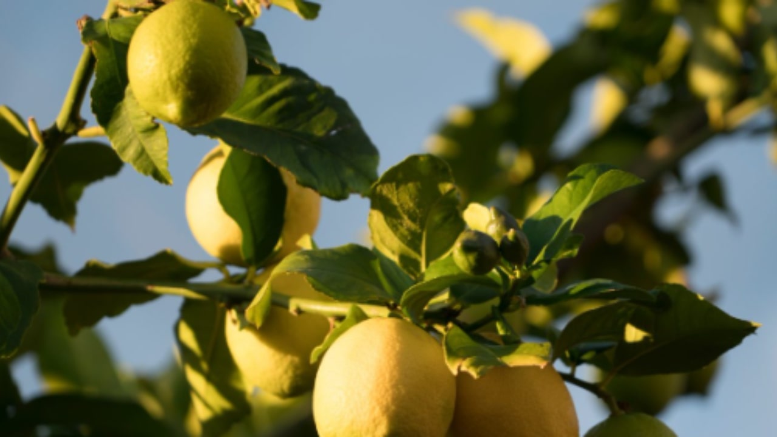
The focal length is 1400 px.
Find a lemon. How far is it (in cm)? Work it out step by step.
Pixel: (227, 229)
Edge pixels: (187, 205), (318, 221)
Span in the image = sqrt((318 - 187)**2 + (221 - 205)**2) = 132 px
Real span ~ 6.8 cm
Distance = focal length * real span / span in the image = 1400 * 6.8 / 132 = 72.1 cm
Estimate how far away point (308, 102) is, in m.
0.694
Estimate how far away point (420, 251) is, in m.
0.656
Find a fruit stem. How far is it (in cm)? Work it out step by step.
Pixel: (594, 391)
Edge pixels: (559, 372), (622, 411)
Span in the image = sqrt((622 - 559)**2 + (411 - 372)**2) = 74 px
Real span ~ 3.5 cm
Distance = focal length * real span / span in the image = 1400 * 3.5 / 74 = 66.2 cm
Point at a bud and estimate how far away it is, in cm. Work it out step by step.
Pixel: (476, 253)
Edge pixels: (456, 243), (498, 263)
Span in the image = sqrt((498 - 456)**2 + (263 - 243)**2) = 47 px
Real span ~ 1.9 cm
Distance = focal length * real span / span in the image = 1400 * 1.9 / 47 = 56.6 cm
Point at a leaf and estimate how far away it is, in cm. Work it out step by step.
Pixel: (299, 132)
Edge pixels: (237, 99), (375, 173)
Span in the image = sqrt((375 - 237)**2 + (173 - 99)**2) = 157 px
Real span ~ 7.6 cm
Distance = focal length * real span / span in the image = 1400 * 7.6 / 157 = 67.8 cm
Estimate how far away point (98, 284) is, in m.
0.687
